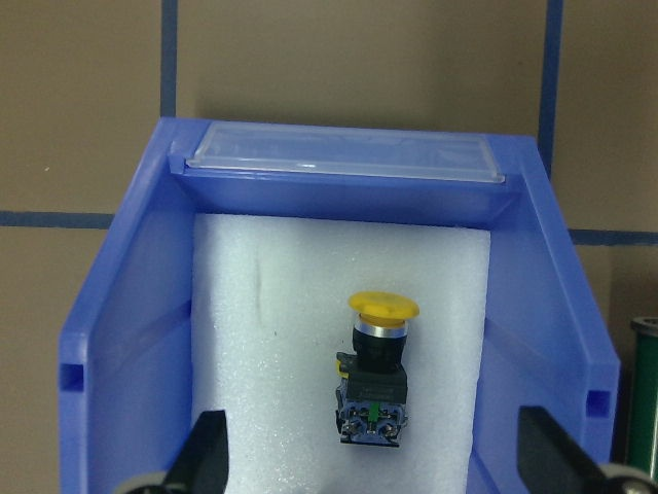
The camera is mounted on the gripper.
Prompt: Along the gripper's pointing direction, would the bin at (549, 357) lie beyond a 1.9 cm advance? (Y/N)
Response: Y

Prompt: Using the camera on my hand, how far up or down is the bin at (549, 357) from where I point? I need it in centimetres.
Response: up 0.8 cm

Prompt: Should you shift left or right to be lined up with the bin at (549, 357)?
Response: right

